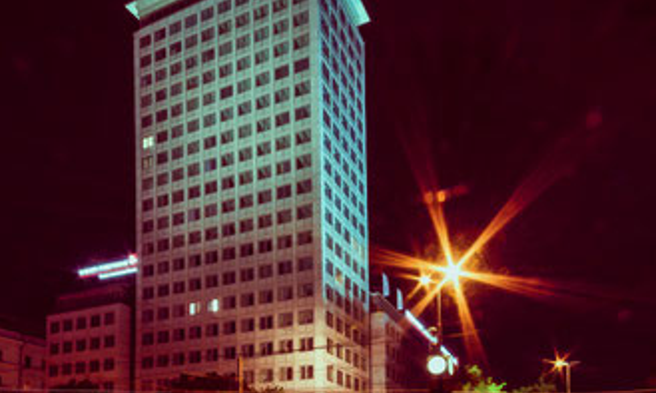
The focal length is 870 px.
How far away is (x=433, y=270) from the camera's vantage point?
31184 millimetres

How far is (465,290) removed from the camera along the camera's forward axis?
42.3 m

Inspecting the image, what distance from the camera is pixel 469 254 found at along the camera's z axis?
33714 mm

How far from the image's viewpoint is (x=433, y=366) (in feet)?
90.7
